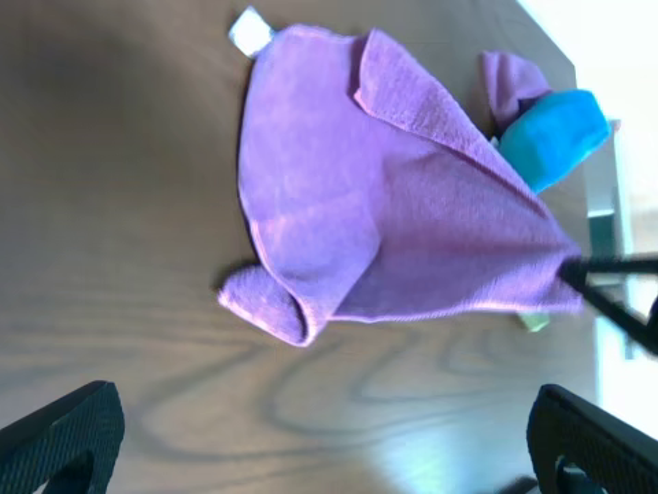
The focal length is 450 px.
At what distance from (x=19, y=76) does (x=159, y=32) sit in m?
0.090

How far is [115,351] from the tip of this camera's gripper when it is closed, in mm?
190

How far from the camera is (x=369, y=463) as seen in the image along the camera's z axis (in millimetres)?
384

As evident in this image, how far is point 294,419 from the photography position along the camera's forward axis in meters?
0.329

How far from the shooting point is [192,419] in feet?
0.894

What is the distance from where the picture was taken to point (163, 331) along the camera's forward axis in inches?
10.40

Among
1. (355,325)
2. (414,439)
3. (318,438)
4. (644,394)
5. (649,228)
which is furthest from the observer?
(649,228)

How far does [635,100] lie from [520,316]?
2.587 feet

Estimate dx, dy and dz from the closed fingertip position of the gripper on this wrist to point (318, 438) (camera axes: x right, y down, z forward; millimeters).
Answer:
(-6, 115, 250)

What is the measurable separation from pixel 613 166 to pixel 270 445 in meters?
1.162

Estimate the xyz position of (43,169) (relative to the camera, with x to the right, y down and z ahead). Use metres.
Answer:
(-0.148, -0.040, 0.226)

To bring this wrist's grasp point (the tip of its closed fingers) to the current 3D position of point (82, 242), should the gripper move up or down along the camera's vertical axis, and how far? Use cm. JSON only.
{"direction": "up", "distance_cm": 3.7}

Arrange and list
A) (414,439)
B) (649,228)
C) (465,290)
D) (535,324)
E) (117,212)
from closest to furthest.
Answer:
(117,212), (465,290), (414,439), (535,324), (649,228)

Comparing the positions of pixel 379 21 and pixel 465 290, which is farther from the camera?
pixel 379 21

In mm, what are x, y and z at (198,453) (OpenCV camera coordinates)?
(-82, 128, 274)

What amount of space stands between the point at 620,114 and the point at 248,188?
116.5cm

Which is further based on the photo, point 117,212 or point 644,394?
point 644,394

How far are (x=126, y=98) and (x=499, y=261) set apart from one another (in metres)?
0.269

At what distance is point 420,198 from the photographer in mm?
385

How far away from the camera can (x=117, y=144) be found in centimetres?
25.4

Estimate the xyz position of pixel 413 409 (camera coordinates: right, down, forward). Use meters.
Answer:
(0.082, 0.159, 0.435)

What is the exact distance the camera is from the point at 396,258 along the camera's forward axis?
0.381 metres

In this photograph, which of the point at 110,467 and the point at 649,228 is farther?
the point at 649,228

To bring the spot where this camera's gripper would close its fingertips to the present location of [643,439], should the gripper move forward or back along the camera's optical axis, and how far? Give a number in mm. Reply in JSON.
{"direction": "back", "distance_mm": 26}

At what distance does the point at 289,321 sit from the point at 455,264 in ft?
0.440

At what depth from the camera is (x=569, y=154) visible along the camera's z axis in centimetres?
54.3

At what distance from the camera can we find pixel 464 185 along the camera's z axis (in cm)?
36.5
